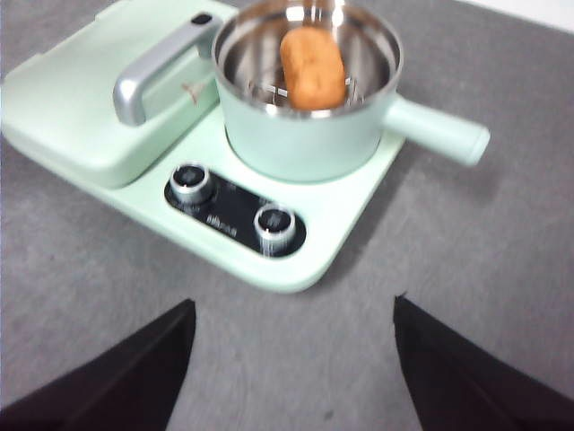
- Suppose a toss meant for the lid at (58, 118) hit the orange-brown potato instead. Did it go wide to the right or left of the target, as seen by the camera?
- right
- Which of the gripper's sides, right or left, faces away from the lid from the wrist camera's view?
- right
